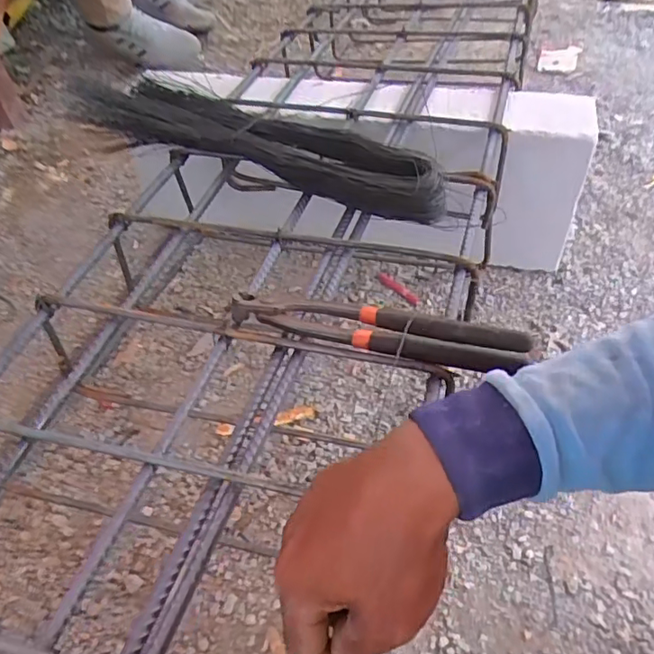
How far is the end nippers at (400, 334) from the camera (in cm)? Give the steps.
Edges: (230, 302), (529, 357)
Real span: about 22.6 cm
Span in pixels = sqrt((529 - 230)^2 + (357 - 302)^2) = 304 px
Focal length: about 570 px
Distance = focal length * real span / span in pixels = 570 * 22.6 / 304 = 42.4 cm
